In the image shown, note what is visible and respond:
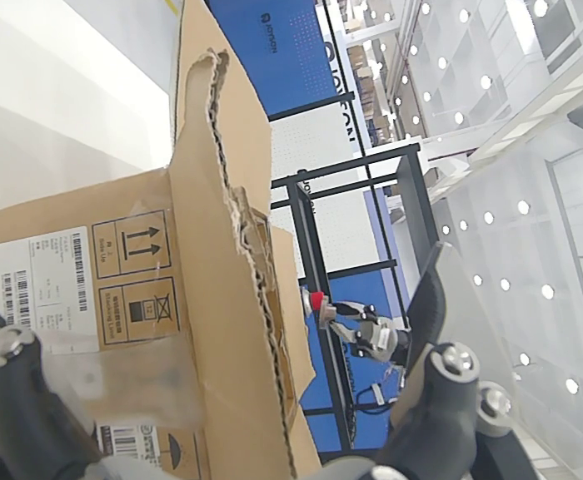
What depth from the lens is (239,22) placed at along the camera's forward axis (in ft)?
11.701

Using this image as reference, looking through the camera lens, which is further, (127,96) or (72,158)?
(127,96)

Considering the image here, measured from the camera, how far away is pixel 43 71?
350mm

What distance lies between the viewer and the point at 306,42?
136.67 inches

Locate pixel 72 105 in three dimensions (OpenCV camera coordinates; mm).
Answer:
(-229, -143, 389)

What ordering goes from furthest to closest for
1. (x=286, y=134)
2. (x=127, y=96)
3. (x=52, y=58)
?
(x=286, y=134) → (x=127, y=96) → (x=52, y=58)

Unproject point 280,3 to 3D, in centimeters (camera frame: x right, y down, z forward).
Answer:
(-9.3, -212.6, 350.8)

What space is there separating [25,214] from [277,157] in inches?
132.34

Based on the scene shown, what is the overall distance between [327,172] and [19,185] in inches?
36.85

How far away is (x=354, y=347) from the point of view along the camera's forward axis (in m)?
0.693

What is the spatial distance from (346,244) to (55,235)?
327.2 centimetres

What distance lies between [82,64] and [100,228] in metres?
0.320

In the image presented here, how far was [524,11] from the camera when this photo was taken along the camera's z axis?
14.688ft

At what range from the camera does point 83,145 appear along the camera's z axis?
39.7 centimetres

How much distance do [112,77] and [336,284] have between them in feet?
9.934

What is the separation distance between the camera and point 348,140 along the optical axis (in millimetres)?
3410

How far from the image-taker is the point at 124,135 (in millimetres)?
491

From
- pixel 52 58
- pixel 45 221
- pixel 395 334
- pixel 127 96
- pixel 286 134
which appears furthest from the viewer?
pixel 286 134

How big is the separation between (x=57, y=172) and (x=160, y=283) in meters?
0.226

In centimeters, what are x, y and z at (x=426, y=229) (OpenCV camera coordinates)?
(35.9, -3.0, 111.9)

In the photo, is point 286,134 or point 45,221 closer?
point 45,221

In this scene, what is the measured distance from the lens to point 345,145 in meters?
3.412
